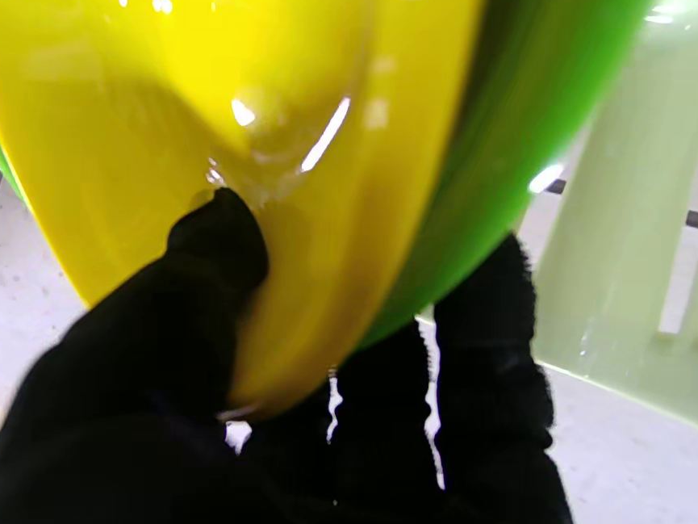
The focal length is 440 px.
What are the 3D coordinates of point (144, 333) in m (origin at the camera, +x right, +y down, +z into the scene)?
(-0.032, 0.011, 0.065)

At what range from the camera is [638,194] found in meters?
0.170

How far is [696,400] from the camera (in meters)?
0.122

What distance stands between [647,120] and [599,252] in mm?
51

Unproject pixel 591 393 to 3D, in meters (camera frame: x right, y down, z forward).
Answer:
(0.137, 0.075, 0.259)

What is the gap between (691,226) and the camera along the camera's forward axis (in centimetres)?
25.5

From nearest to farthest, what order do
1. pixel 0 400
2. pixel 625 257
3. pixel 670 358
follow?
pixel 670 358, pixel 625 257, pixel 0 400

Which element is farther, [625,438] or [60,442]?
[625,438]

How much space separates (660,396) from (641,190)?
7.5 centimetres

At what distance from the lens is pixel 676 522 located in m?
0.250

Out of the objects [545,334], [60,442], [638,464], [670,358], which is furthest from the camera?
[638,464]

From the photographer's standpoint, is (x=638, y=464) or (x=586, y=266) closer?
(x=586, y=266)

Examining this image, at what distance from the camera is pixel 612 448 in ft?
0.841

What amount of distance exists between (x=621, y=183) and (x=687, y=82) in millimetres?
38

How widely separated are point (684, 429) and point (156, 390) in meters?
0.291

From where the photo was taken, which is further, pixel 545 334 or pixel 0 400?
pixel 0 400

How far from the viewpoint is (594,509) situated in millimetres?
258

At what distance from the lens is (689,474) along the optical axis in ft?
0.816

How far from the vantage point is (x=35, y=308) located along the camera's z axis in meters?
0.356

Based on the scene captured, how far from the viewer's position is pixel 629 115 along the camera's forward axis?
0.183 meters

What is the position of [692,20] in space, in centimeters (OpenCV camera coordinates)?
(11.9, -8.4, 16.4)

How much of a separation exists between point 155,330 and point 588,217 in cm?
17.7

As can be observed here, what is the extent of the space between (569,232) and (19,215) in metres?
0.413
